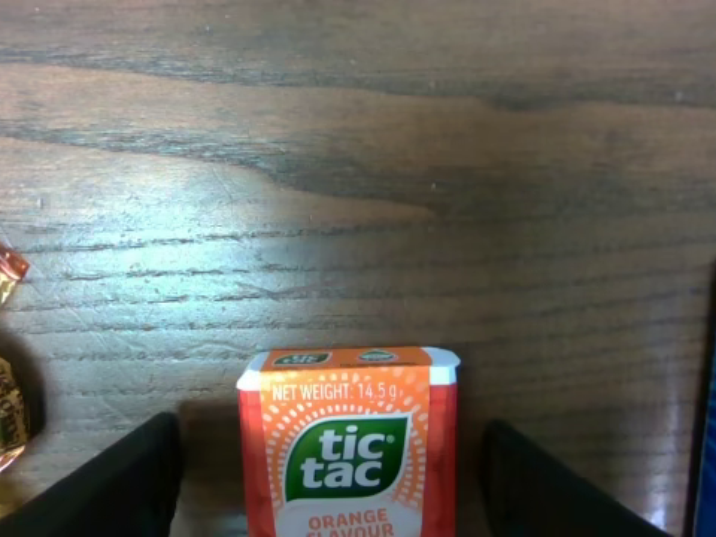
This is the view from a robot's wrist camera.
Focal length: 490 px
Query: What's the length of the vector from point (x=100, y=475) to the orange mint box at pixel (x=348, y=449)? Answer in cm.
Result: About 3.9 cm apart.
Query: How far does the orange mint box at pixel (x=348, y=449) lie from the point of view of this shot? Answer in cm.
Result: Somewhere near 8.2 cm.
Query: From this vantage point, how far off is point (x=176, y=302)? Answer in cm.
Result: Estimated at 9.6 cm.
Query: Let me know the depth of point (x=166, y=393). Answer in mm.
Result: I'd say 97 mm.
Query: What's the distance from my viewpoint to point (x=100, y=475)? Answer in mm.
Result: The depth is 70 mm.
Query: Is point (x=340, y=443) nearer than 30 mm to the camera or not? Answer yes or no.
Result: No
